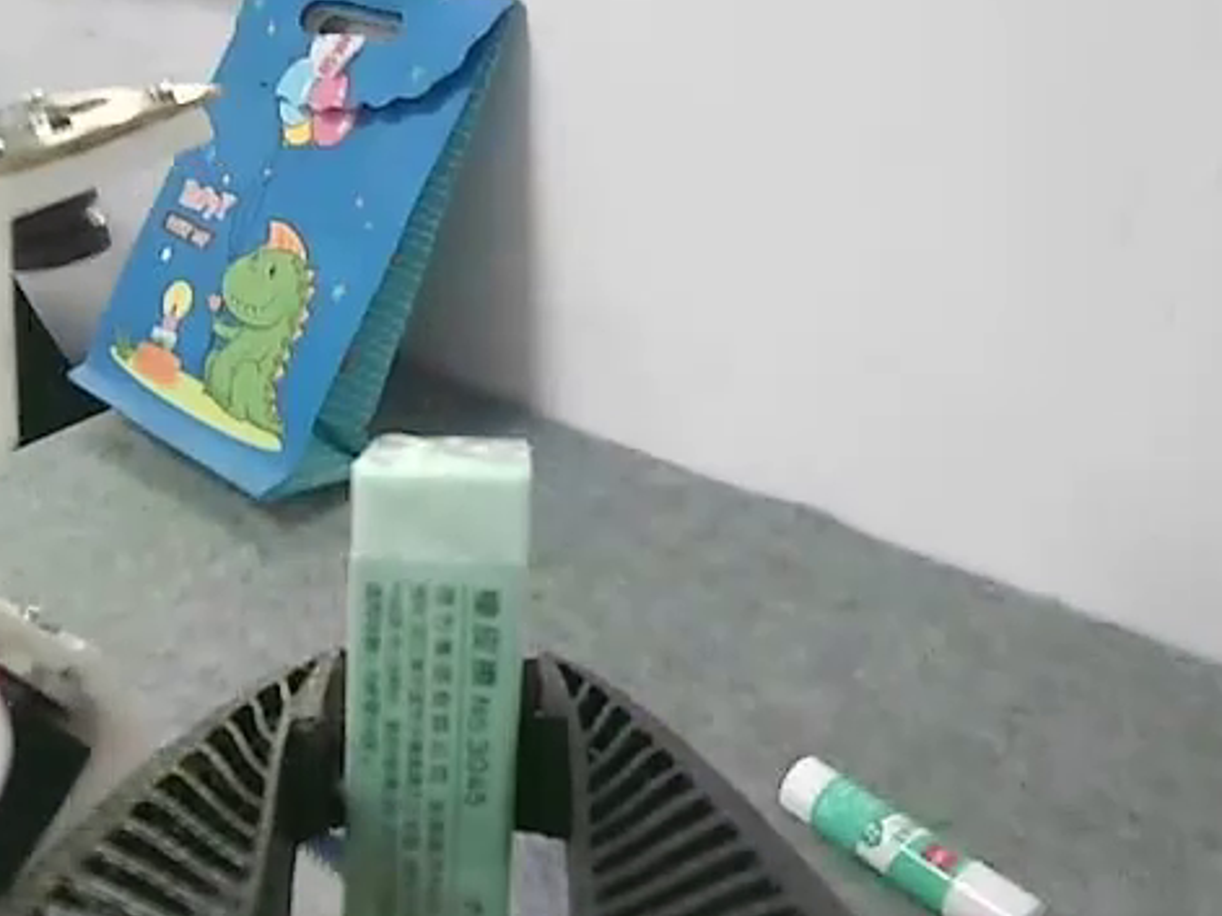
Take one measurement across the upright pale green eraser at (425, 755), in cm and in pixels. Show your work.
Physical size ~ 1.7 cm
Opposite edges: (345, 753), (516, 759)
Apparent size = sqrt((516 - 345)**2 + (759 - 753)**2) = 171 px
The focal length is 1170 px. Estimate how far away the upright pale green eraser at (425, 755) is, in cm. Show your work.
Distance = focal length * physical size / apparent size = 1170 * 1.7 / 171 = 11.6 cm
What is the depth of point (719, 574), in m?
0.497
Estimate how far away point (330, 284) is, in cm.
55.2
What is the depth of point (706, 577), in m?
0.497
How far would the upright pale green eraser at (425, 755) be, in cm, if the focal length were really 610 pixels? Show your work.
Distance = focal length * physical size / apparent size = 610 * 1.7 / 171 = 6.1 cm
